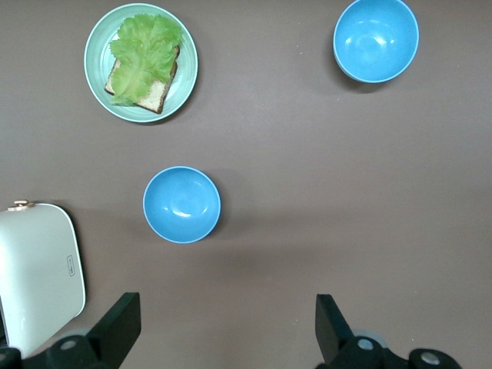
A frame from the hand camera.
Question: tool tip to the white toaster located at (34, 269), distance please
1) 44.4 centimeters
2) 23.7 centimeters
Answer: 1

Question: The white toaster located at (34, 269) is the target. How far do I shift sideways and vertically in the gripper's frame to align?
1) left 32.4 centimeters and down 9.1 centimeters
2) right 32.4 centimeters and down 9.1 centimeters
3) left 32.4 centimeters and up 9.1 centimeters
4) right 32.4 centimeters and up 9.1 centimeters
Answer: 1

